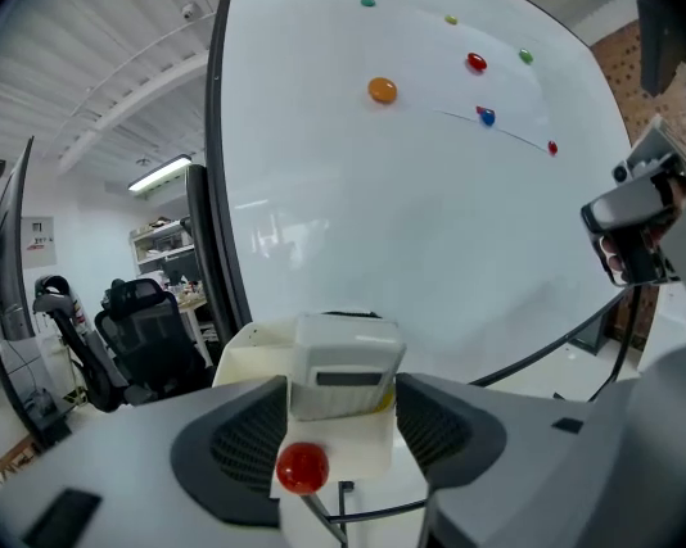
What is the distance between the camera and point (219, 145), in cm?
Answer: 15.6 cm.
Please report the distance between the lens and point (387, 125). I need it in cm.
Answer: 16.6 cm.
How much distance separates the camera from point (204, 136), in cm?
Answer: 15.3 cm.
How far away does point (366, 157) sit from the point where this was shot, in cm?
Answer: 17.1 cm.
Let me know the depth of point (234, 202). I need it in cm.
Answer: 16.7 cm.
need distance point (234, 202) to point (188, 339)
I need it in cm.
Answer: 113.8 cm.
